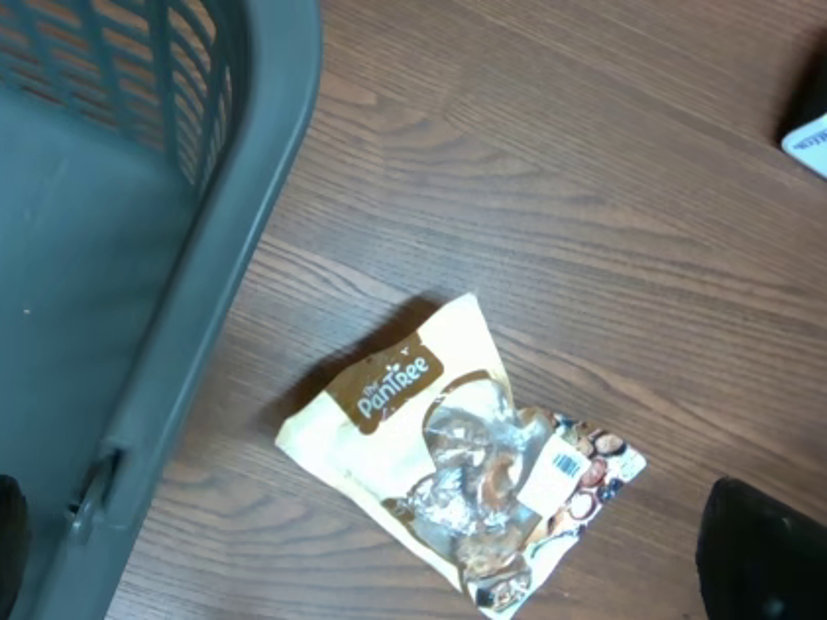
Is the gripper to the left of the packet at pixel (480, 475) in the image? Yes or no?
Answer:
Yes
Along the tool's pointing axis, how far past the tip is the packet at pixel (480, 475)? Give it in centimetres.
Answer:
24.9 centimetres forward.
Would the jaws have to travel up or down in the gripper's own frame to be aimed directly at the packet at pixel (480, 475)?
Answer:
Down.
